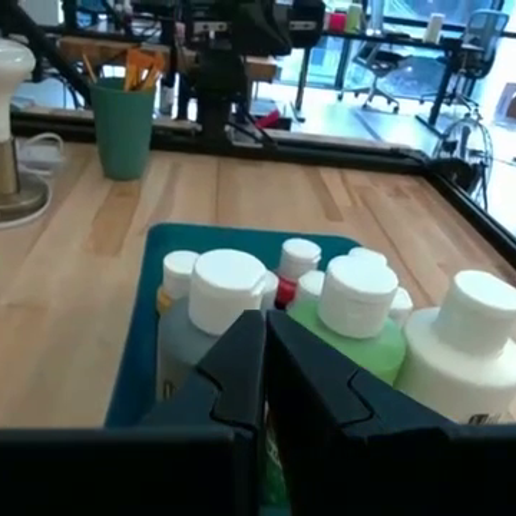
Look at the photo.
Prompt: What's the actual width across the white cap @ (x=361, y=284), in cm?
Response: 2.5 centimetres wide.

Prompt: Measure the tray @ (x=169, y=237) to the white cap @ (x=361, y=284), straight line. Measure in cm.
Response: About 25.3 centimetres apart.

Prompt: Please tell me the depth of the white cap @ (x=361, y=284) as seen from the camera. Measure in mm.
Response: 173 millimetres or so.

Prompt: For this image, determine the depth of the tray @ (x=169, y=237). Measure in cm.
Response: It's about 40.3 centimetres away.

